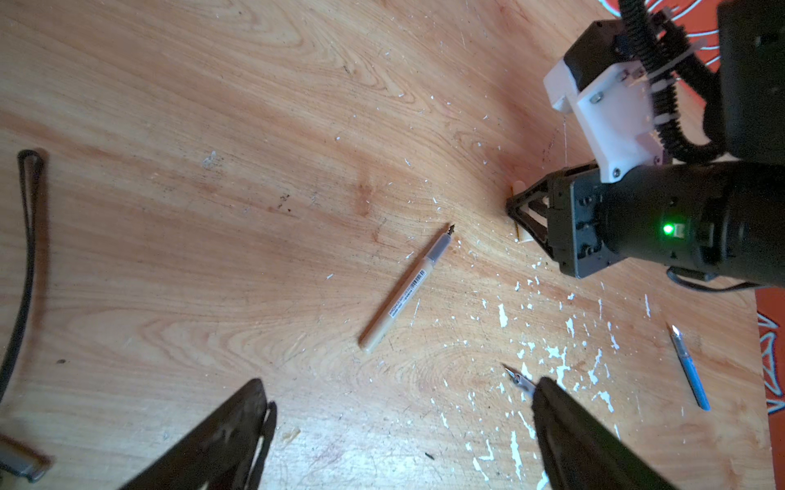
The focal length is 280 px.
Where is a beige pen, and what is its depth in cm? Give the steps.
Location: (372, 337)
Endpoints: (363, 349), (451, 236)
Size in pixels = √((451 − 363)² + (349 − 236)²) = 143 px
Real size ≈ 11.2 cm
Distance from the camera = focal length × real size ÷ size in pixels = 280 × 11.2 ÷ 143 = 21.9 cm
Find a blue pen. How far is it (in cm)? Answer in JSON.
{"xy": [685, 358], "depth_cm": 37.7}
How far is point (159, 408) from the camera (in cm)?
15.2
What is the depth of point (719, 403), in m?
0.412
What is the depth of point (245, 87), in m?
0.194
